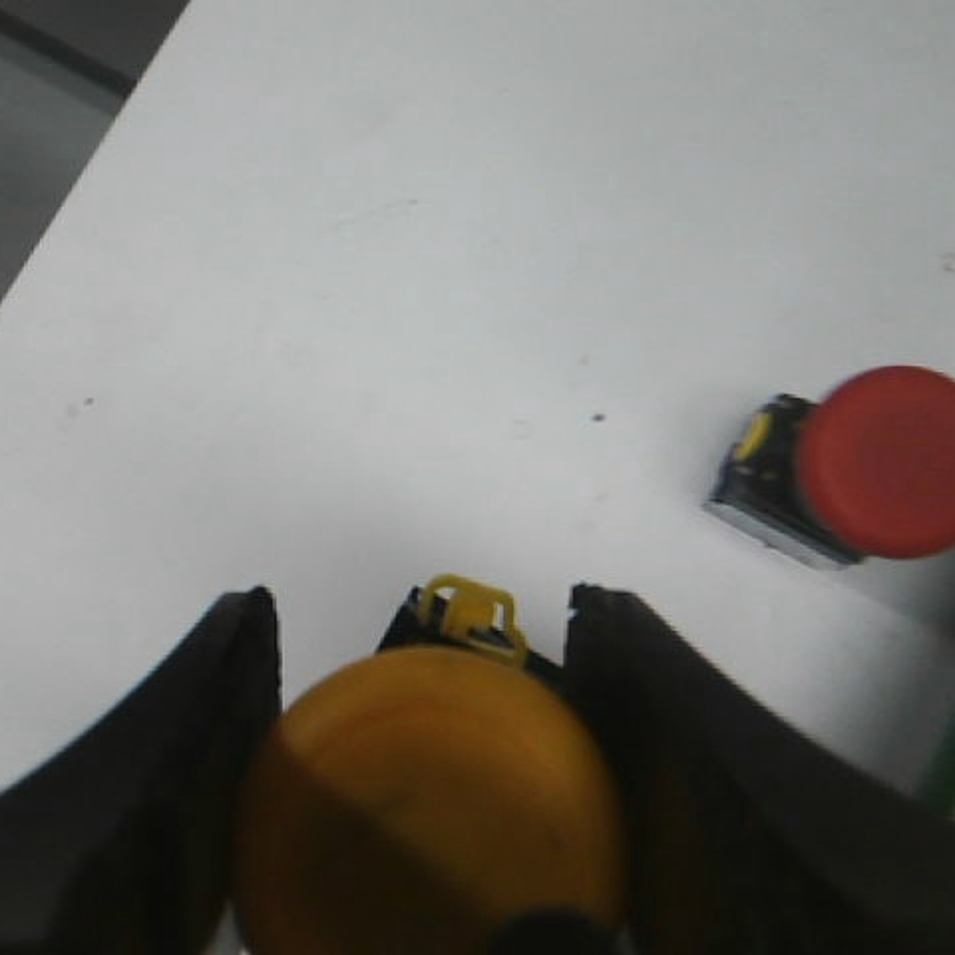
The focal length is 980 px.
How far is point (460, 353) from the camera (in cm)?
27.2
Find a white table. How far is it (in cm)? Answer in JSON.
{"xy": [436, 299], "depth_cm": 27.5}
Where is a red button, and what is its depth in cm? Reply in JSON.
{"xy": [878, 464], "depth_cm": 19.0}
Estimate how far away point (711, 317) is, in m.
0.270
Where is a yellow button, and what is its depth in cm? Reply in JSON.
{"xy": [428, 806], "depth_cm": 9.1}
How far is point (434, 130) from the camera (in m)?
0.282
